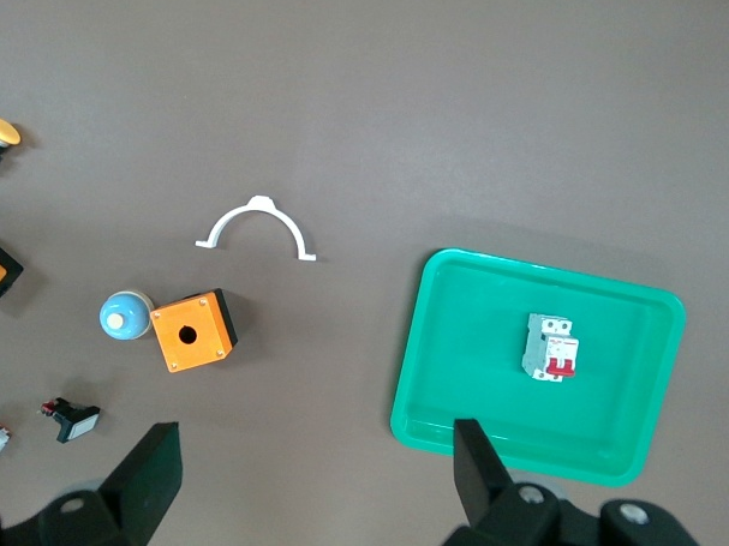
Q: Is the separation between the white clip and the tool tip below 1000 mm? Return a boolean.
A: true
